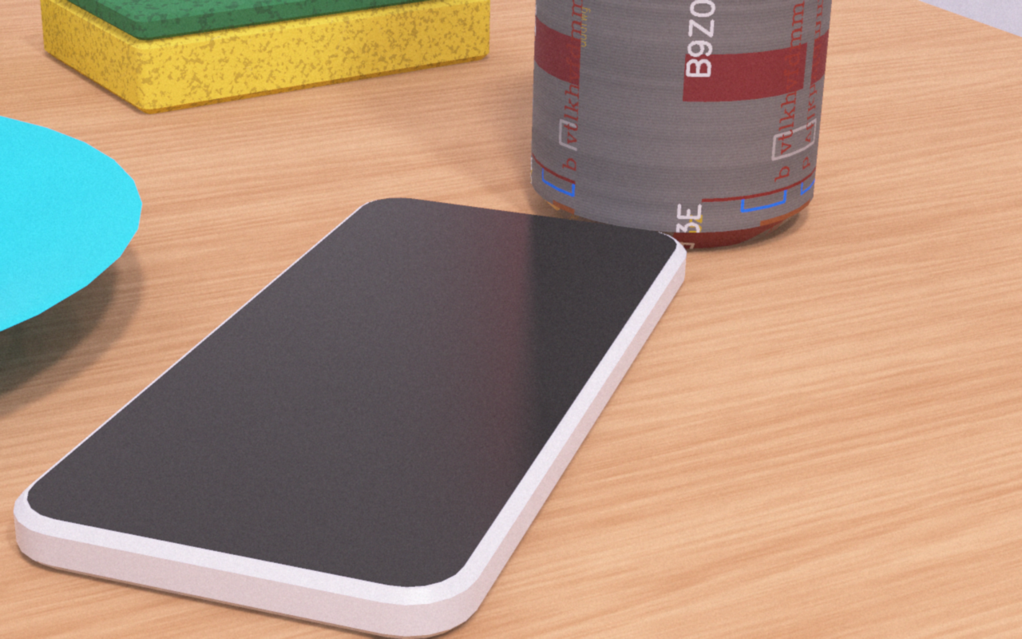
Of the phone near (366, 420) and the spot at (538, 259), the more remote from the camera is the spot at (538, 259).
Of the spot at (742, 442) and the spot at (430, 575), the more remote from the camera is the spot at (742, 442).
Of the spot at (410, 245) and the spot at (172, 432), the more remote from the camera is the spot at (410, 245).
